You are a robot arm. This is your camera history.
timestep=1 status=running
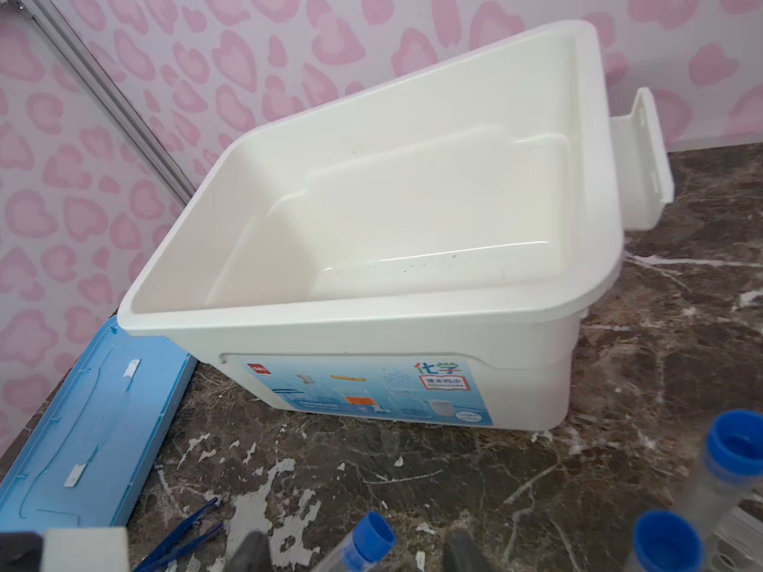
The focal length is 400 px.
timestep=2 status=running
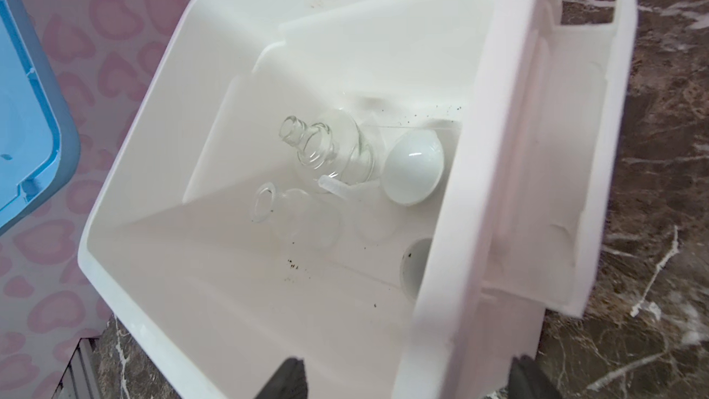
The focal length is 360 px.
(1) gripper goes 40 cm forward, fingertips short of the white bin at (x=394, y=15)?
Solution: no
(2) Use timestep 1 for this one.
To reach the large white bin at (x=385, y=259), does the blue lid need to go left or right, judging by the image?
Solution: left
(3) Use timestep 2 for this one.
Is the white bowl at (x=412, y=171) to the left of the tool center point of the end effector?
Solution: no
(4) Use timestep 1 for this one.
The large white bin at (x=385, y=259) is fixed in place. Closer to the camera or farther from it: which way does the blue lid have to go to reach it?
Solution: farther
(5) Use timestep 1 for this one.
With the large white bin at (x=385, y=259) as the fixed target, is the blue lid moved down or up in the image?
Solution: up
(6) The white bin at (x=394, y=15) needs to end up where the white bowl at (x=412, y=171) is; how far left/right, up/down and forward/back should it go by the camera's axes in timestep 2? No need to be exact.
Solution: 1 cm to the right, 10 cm down and 7 cm forward
